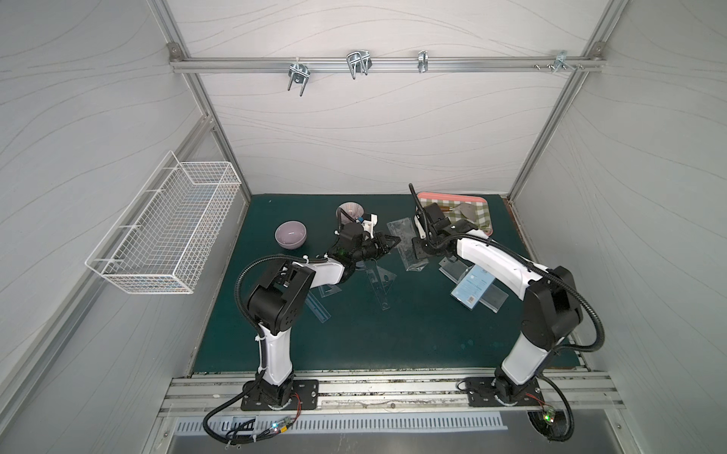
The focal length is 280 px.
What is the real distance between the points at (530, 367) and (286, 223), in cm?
86.4
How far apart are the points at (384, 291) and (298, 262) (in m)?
0.457
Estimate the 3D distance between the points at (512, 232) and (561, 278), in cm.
69.6
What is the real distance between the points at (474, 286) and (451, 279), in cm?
7.8
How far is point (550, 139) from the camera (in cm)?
102.4
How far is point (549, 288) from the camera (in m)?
0.527
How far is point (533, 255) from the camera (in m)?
1.095
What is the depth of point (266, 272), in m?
0.545
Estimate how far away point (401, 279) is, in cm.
98.5
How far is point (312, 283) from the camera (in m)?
0.553
